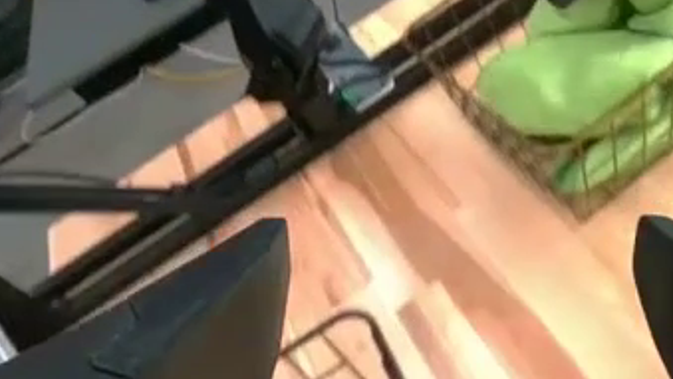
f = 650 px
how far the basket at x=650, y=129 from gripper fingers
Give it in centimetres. From the fingertips, the distance to the basket at x=650, y=129 comes to 44.4 centimetres.
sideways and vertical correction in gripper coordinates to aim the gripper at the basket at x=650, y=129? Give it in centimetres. In the tool frame, pointing the fingers straight at the basket at x=650, y=129 calls for a shift of 18.2 centimetres to the right and 11.9 centimetres down.
